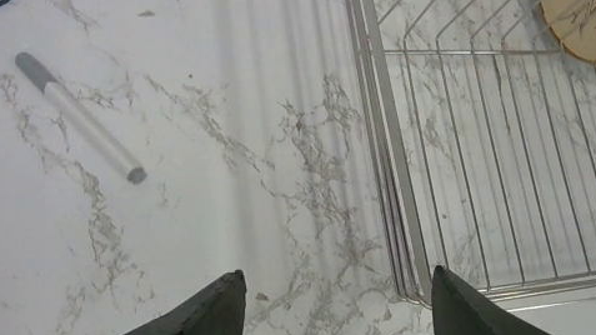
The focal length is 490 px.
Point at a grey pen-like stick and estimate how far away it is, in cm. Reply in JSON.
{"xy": [86, 124], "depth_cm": 34.3}
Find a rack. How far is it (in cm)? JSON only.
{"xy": [539, 171], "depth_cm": 42.3}
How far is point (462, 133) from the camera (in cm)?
41.5
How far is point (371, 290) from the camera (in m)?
0.36
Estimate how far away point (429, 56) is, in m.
0.43
